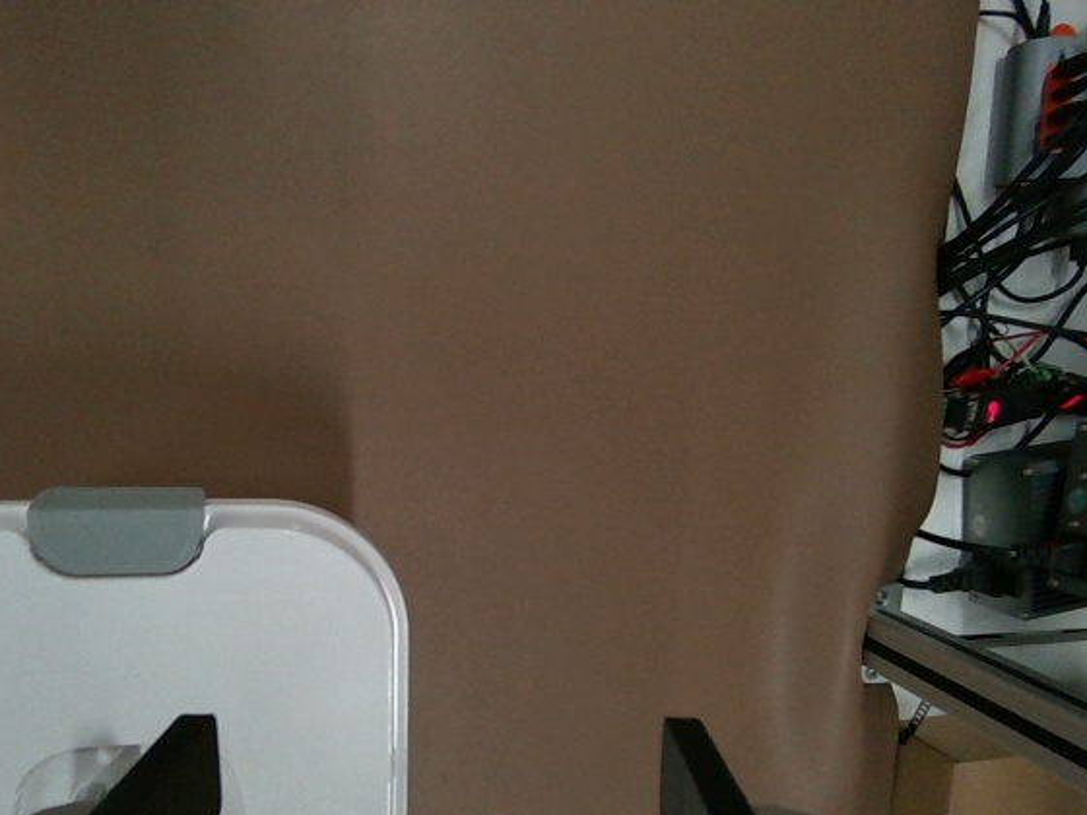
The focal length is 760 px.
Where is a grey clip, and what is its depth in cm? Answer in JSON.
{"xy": [86, 532], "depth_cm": 29.5}
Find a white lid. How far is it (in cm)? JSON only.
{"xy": [4, 664], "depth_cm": 30.1}
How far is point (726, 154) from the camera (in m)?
0.496
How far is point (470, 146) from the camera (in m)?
0.458
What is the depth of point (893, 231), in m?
0.532
